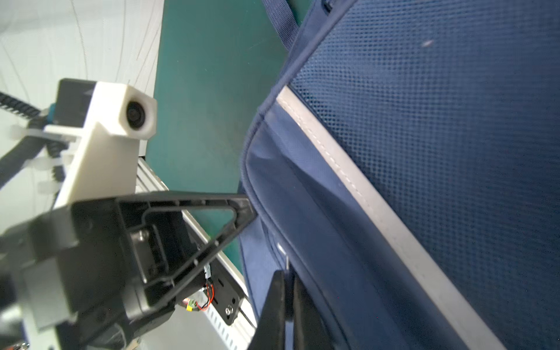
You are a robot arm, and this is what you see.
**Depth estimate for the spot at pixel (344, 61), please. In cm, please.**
8.2

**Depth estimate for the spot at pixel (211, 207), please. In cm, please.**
12.6

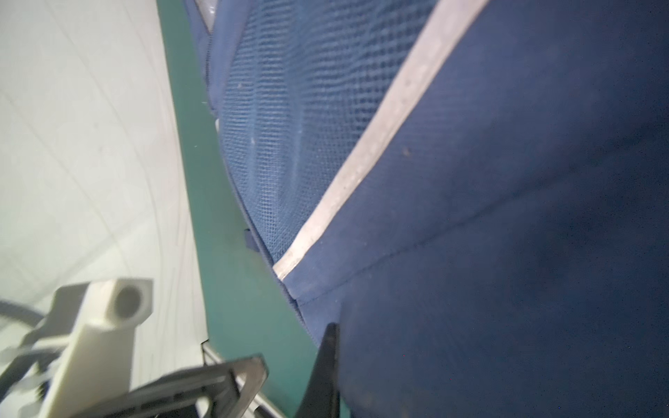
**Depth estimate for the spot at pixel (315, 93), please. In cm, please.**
7.2

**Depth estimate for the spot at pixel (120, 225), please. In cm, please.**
37.8

